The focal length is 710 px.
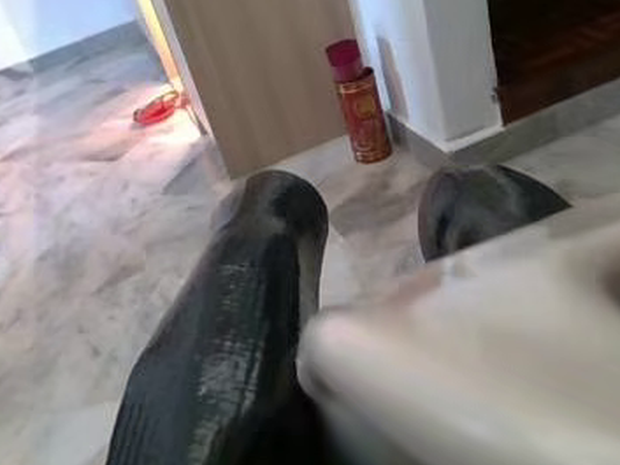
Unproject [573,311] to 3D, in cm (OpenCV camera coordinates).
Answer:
(3.3, 1.0, 9.0)

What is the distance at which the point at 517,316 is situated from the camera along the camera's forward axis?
92 mm

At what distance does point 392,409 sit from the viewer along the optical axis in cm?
9.0

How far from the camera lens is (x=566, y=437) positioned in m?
0.078

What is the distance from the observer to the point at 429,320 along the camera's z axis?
0.095 meters

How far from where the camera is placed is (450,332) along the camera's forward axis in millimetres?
92

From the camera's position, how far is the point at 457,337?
0.090 metres

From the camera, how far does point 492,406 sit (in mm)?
82

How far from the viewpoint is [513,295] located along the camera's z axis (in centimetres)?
9.5

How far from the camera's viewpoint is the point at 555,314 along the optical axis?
0.295 feet
